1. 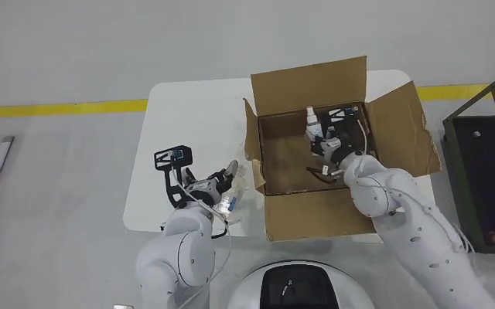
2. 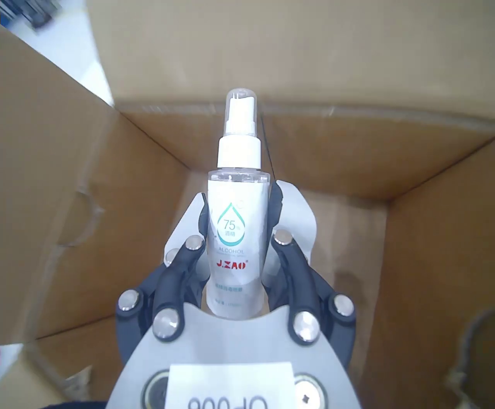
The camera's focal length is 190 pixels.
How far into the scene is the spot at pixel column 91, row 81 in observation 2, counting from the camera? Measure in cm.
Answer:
~48.1 cm
